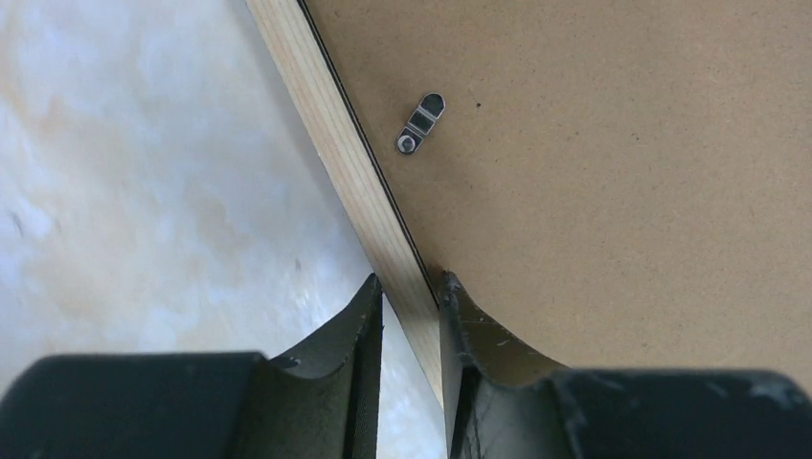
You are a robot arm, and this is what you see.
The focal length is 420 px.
(1) How far is it from the fingertips to the small metal clip in cm? Number only.
Solution: 6
